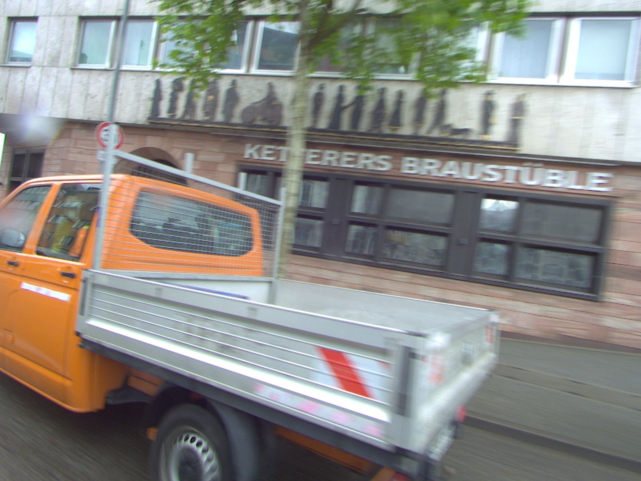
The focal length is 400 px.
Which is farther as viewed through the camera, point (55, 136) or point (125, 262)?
point (55, 136)

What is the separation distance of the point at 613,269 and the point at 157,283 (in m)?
9.70

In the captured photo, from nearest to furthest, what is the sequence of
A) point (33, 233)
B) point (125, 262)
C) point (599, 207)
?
point (125, 262) < point (33, 233) < point (599, 207)

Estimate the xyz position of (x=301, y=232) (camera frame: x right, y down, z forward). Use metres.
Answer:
(-0.20, -0.07, 3.99)

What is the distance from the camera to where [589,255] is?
29.8 feet

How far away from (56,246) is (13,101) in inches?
537

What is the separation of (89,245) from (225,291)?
3.99 feet

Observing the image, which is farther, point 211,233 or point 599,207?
point 599,207

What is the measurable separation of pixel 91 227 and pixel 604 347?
997cm

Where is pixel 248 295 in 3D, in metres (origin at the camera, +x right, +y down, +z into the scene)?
(-0.62, 0.45, 3.35)

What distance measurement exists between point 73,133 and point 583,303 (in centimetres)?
1504

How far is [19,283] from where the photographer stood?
3.08 meters

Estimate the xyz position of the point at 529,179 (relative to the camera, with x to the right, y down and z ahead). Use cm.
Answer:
(484, -136, 926)

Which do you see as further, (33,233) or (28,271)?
(33,233)

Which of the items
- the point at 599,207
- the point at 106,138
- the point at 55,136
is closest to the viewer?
the point at 106,138

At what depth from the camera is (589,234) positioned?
363 inches

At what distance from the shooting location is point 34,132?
1457cm

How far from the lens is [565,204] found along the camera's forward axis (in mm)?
9257

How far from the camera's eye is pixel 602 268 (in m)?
8.80

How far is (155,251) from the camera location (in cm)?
259

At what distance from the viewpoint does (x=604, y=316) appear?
8.67 metres

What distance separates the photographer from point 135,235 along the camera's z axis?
2.39 meters

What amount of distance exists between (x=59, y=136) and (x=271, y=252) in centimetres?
1308
